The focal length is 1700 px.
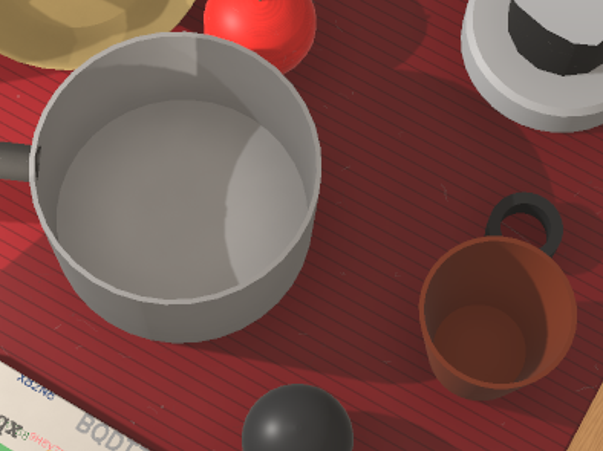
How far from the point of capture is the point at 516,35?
1078 millimetres

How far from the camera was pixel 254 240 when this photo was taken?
1.075 metres

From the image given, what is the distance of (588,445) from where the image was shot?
185.7 centimetres

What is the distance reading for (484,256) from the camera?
1.004 meters

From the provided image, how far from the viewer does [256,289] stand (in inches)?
39.01

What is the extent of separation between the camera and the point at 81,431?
99.8 centimetres

